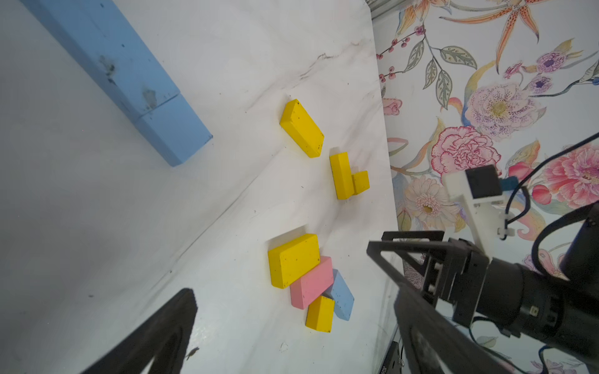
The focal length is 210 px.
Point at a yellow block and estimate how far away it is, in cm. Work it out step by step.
Pixel: (298, 123)
Opposite edges: (285, 107), (320, 154)
Size in the image = sqrt((320 - 285)^2 + (154 - 107)^2) = 59 px
Actual size ≈ 6.3 cm
Distance from the camera = focal length * actual size / size in the image = 210 * 6.3 / 59 = 22.4 cm
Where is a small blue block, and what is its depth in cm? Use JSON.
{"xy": [338, 292], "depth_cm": 25.1}
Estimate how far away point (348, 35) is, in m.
0.399
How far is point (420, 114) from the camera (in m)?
0.561
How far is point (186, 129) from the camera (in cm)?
12.9
